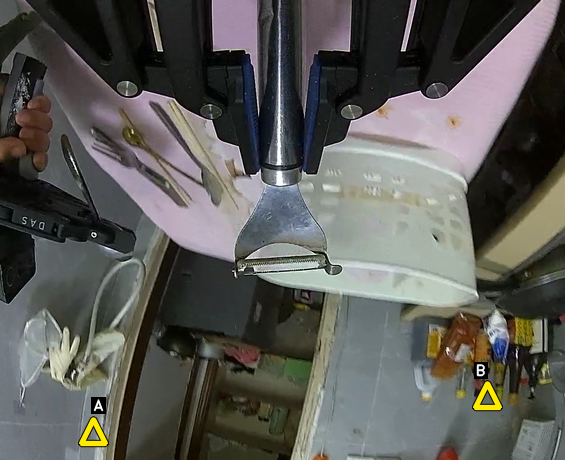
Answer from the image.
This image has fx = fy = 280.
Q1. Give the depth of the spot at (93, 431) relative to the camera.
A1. I'd say 68.8 cm.

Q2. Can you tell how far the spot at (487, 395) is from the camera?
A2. The spot at (487, 395) sits about 62.1 cm away.

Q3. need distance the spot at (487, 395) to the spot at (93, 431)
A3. About 145.6 cm apart.

